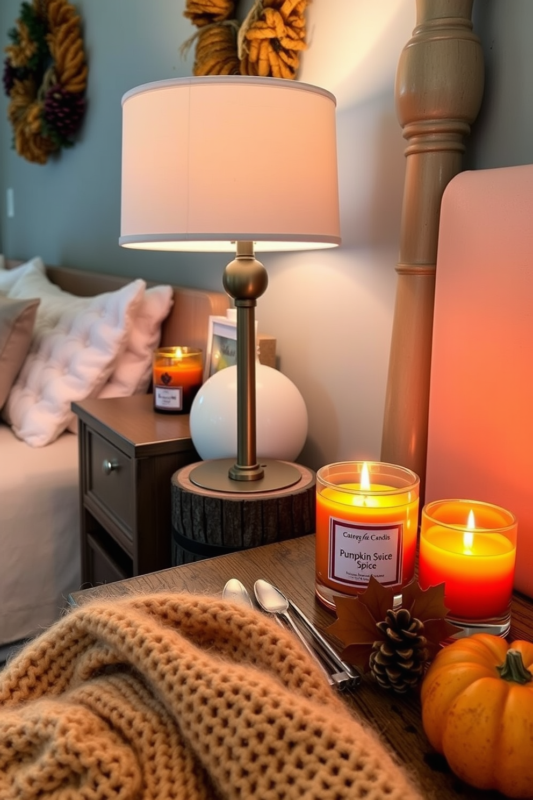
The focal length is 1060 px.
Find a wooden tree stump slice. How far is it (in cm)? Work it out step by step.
Position in the image: (237, 516)
Endpoints: (172, 525), (314, 506)
Apparent size = √((314 − 172)² + (525 − 506)²) = 143 px
Physical size ≈ 17.5 cm
Distance = focal length × physical size / apparent size = 1060 × 17.5 / 143 = 129.7 cm
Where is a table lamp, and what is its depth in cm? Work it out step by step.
Position in the image: (231, 206)
Endpoints: (218, 75), (257, 491)
Apparent size = √((257 − 218)² + (491 − 75)²) = 418 px
Physical size ≈ 47.7 cm
Distance = focal length × physical size / apparent size = 1060 × 47.7 / 418 = 121.0 cm
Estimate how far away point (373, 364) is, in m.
1.432
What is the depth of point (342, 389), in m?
1.510
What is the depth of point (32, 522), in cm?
171.1
